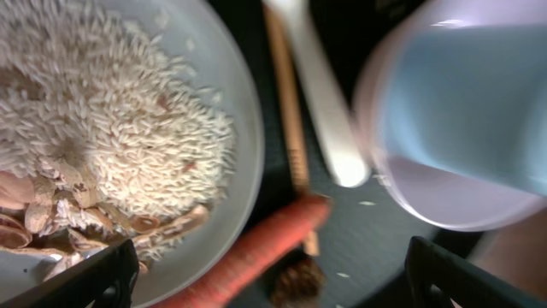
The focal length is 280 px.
how far ahead along the gripper direction is the wooden stick near x=291, y=118 Approx. 7.6 cm
The wooden stick near x=291, y=118 left of the gripper? No
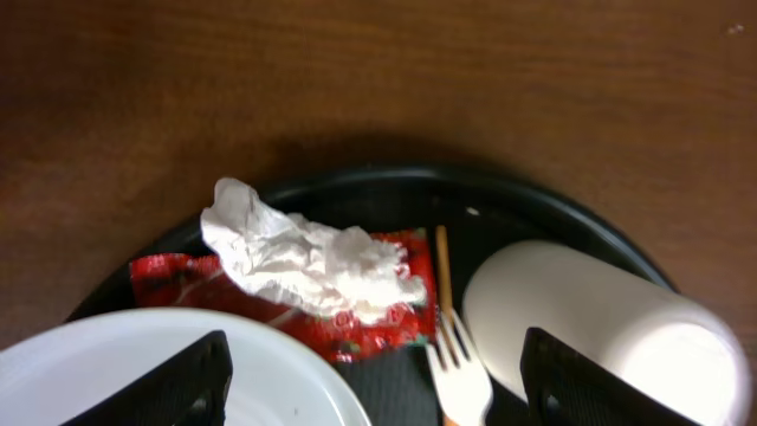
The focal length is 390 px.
how far ahead along the gripper direction is the red wrapper near x=178, y=279 Approx. 6.1 cm
The red wrapper near x=178, y=279 left of the gripper? Yes
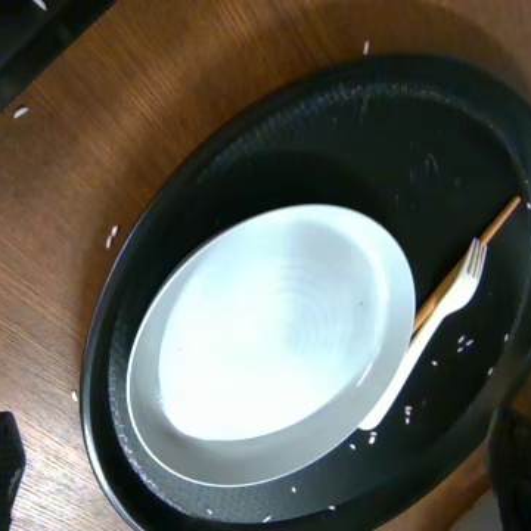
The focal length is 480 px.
how far ahead along the gripper direction is the black tray near x=401, y=139 Approx. 21.2 cm
The black tray near x=401, y=139 left of the gripper? No
